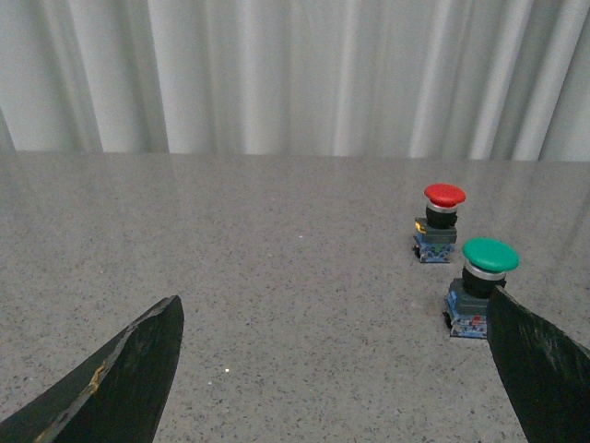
Robot, how far are your fingertips from the red-capped button seen at [447, 196]?
Approx. 0.284 meters.

How much does the wrist need to advance for the fingertips to be even with the green-capped button seen at [492, 256]?
Approx. 0.138 meters.

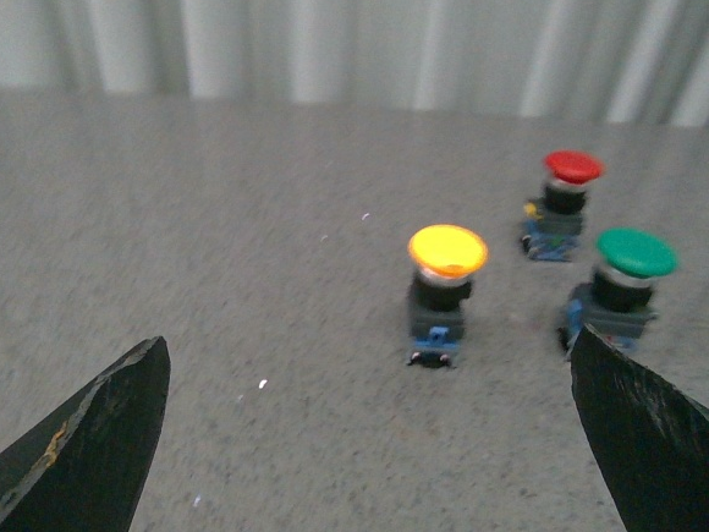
Robot, how far are your fingertips from the yellow cap?
Approx. 0.155 meters.

How much does the wrist need to advance for the fingertips to be even with the red-capped button seen at [577, 168]?
Approx. 0.228 meters.

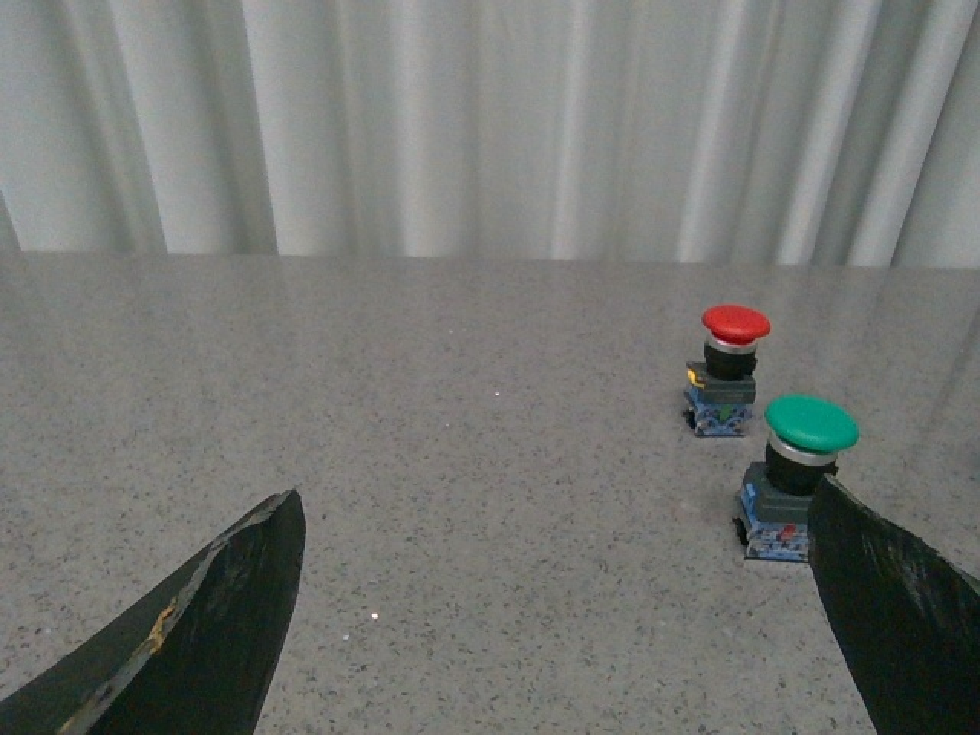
Robot, how far are your fingertips from the red-capped button seen at [737, 325]?
Approx. 0.283 meters.

How much does the wrist need to advance for the fingertips to be even with the green-capped button seen at [807, 421]?
Approx. 0.141 meters.

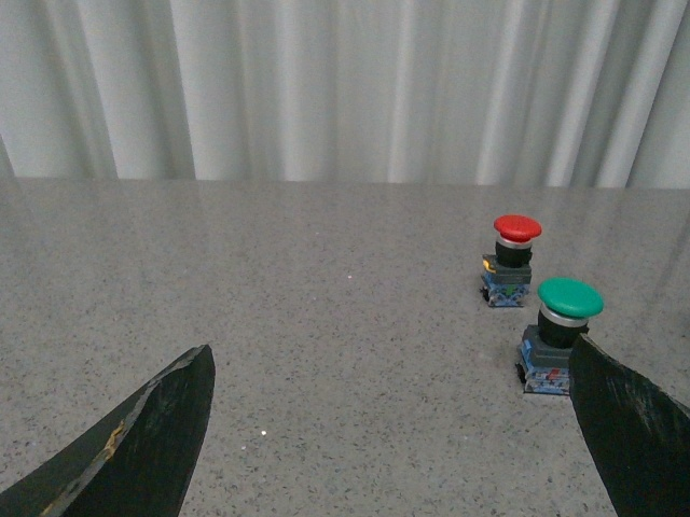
Robot, how far are your fingertips from the green-capped button seen at [568, 296]?
Approx. 0.208 meters.

How much does the wrist need to advance for the fingertips to be even with the red-capped button seen at [519, 228]?
Approx. 0.238 meters.

